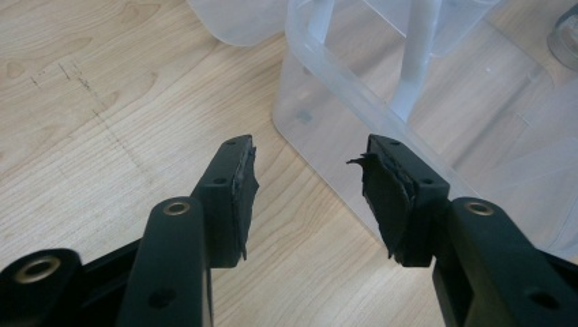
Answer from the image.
From this vantage point, how far off is the spot at (33, 121)?
(a) 11.6 centimetres
(b) 21.0 centimetres
=> (b)
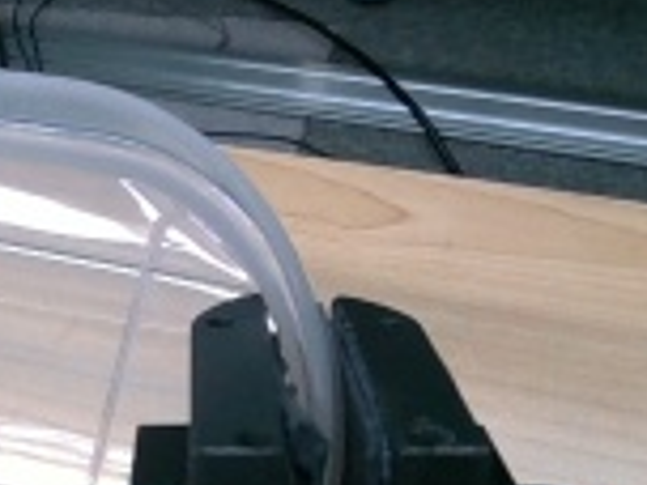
From this vantage point, how far off is the spot at (372, 10)?
(a) 131.5 centimetres
(b) 232.5 centimetres
=> (a)
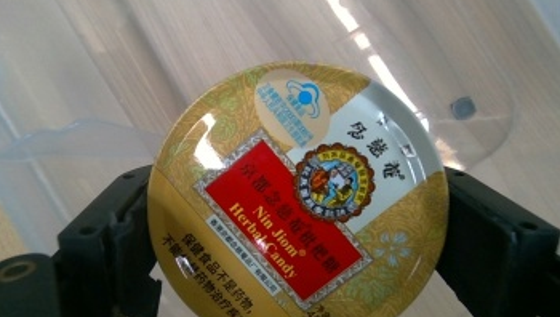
From this vantage point, how far off is the spot at (5, 143)?
(a) 5.7 centimetres
(b) 17.3 centimetres
(c) 10.0 centimetres
=> (b)
